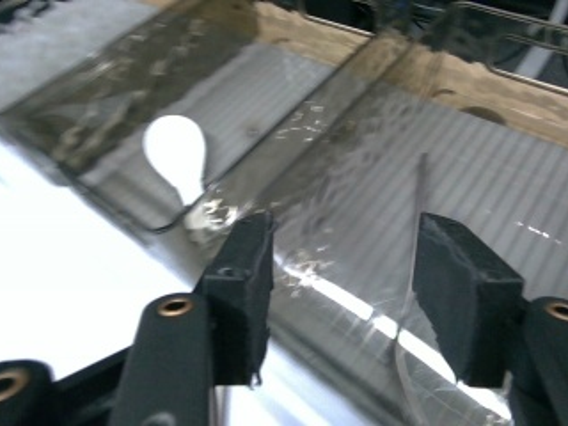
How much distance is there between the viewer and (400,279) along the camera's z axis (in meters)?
0.233

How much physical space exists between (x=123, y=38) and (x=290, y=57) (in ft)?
0.511

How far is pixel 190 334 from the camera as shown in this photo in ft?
0.204

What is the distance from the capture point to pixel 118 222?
265mm

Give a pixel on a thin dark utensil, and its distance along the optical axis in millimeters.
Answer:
[419,190], 269 millimeters

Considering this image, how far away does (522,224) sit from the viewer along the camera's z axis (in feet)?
0.794

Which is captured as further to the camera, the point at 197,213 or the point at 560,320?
the point at 197,213

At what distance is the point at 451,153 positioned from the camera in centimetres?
28.4

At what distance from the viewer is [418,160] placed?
0.933 ft

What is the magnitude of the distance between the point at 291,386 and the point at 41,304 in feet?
0.587

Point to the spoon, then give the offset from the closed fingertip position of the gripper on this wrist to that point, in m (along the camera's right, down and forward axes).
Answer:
[176,151], offset (-0.098, -0.054, 0.193)

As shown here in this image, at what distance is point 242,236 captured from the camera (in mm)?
89

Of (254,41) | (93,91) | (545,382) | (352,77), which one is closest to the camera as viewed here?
(545,382)

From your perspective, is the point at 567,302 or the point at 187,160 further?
the point at 187,160

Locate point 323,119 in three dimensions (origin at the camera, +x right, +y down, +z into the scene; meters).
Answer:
(0.027, -0.062, 0.255)

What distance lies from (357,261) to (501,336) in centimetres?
17.7

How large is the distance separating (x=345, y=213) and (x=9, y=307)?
236mm

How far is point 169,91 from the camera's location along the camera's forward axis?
344mm

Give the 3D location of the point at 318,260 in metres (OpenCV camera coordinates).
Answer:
(0.023, 0.031, 0.250)
